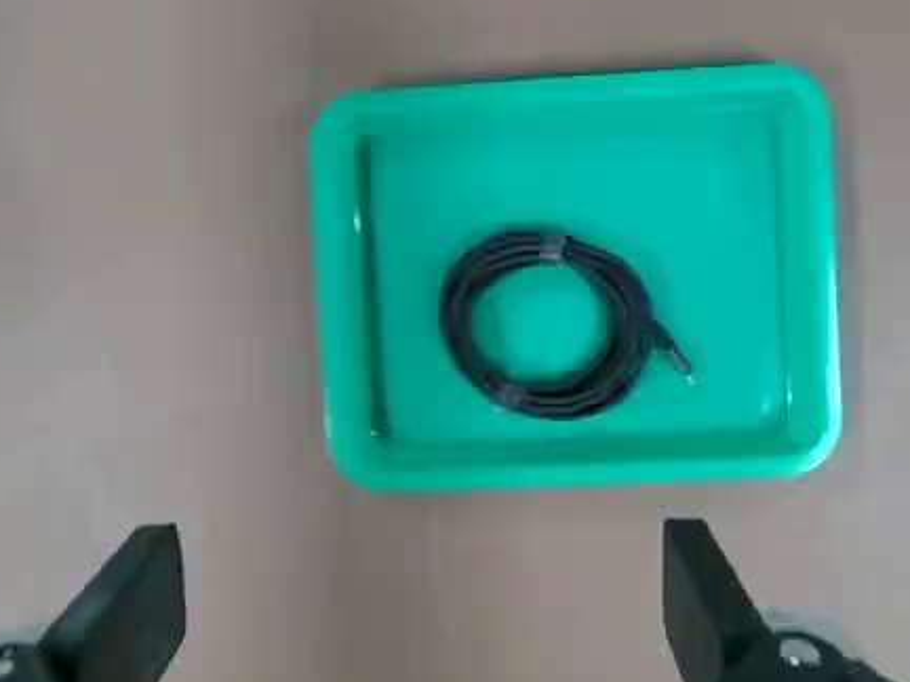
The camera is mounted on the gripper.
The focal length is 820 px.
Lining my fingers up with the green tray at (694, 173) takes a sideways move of 6.1 inches right.
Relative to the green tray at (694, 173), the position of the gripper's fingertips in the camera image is lower.
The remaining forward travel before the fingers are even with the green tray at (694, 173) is 15.8 inches.
